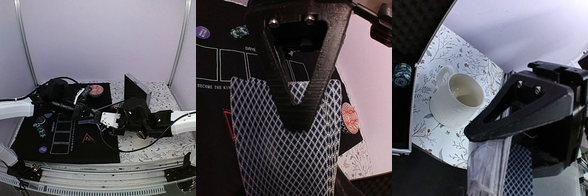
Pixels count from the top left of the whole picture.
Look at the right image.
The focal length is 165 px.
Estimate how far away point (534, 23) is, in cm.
55.7
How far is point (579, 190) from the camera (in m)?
0.580
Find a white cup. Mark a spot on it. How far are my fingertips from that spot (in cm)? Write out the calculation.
Where the fingertips would meet: pixel (478, 193), depth ~ 9.4 cm
White cup: pixel (455, 99), depth ~ 30.1 cm
Forward = object depth - fingertip depth = 30.1 - 9.4 = 20.7 cm
Right of the fingertips ~ -4.2 cm
Down from the fingertips ~ -7.2 cm
Straight-line distance = sqrt(forward**2 + right**2 + down**2) = sqrt(20.7**2 + (-4.2)**2 + (-7.2)**2) = 22.3 cm
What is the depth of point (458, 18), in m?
0.610
